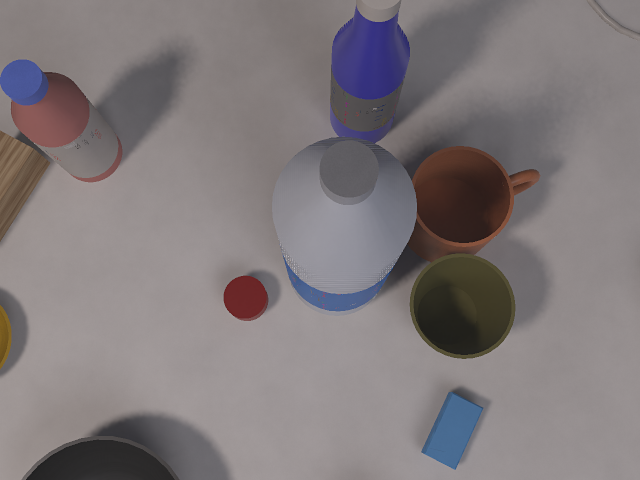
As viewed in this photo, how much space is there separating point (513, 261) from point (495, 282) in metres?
0.08

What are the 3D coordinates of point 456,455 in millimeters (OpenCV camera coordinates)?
(114, 181, 638)

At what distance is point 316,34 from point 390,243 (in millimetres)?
355

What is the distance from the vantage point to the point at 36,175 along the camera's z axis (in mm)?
696

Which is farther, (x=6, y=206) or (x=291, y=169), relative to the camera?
(x=6, y=206)

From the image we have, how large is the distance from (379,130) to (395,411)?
248 millimetres

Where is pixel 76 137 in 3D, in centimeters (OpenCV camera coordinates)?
(-19.3, -8.1, 60.4)

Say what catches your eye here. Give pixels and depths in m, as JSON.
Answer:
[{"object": "bottle", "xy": [61, 121], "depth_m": 0.579}, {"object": "cup", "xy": [462, 306], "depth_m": 0.678}]

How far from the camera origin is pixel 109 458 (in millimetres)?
639

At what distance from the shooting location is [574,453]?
657 millimetres

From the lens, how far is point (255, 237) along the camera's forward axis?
695mm

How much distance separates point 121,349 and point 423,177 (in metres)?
0.31

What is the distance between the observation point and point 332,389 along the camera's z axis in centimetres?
66.8

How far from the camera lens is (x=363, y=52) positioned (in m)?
0.55

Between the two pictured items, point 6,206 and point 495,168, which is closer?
point 495,168

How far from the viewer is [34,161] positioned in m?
0.68

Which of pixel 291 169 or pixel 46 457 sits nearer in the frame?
pixel 291 169

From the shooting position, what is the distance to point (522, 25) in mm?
735
